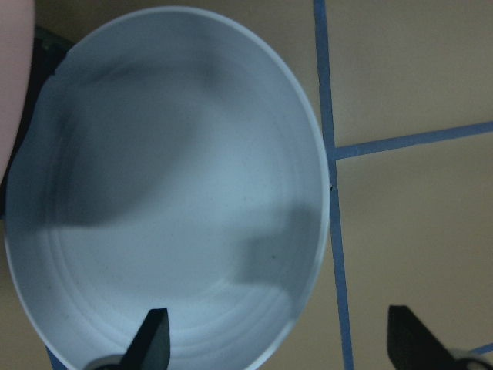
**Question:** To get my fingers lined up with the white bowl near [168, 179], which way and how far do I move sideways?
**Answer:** left by 6.1 centimeters

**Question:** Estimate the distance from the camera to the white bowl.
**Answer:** approximately 21.5 centimeters

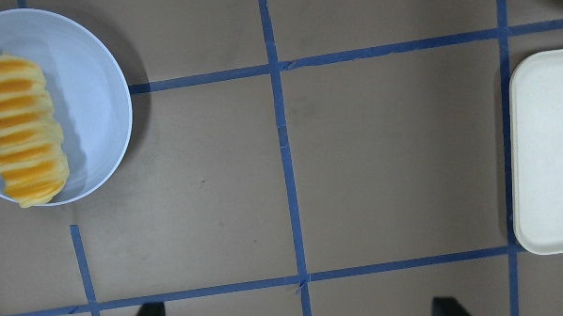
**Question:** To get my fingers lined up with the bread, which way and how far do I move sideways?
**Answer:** left by 24.4 centimeters

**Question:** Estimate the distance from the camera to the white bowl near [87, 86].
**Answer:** approximately 46.3 centimeters

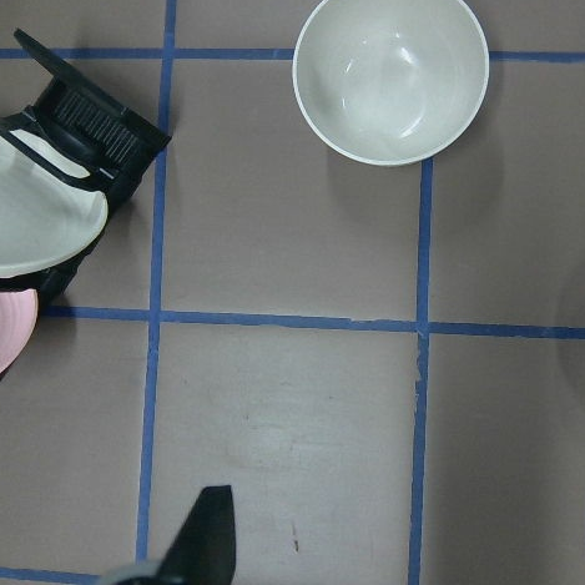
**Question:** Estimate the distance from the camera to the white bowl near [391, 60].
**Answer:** approximately 50.3 centimeters

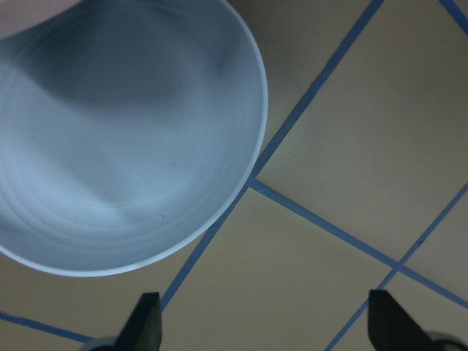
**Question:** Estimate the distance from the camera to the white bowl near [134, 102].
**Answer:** approximately 24.9 centimeters

